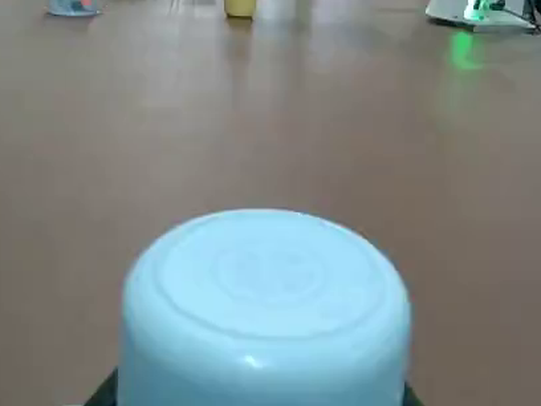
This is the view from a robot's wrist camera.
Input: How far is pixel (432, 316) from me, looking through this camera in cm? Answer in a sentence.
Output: The depth is 25.8 centimeters.
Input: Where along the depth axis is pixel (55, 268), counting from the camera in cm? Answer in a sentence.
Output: I'd say 27.6 centimeters.
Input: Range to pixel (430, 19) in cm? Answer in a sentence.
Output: Pixel (430, 19) sits about 105.2 centimeters away.
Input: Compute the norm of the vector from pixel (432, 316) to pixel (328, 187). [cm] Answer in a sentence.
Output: I get 14.1 centimeters.
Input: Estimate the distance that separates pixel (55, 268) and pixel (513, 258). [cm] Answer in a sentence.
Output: It's about 26.4 centimeters.
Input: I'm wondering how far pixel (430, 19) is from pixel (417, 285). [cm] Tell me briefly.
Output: Roughly 91.8 centimeters.
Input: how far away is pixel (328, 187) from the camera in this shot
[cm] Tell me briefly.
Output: About 37.4 centimeters from the camera.
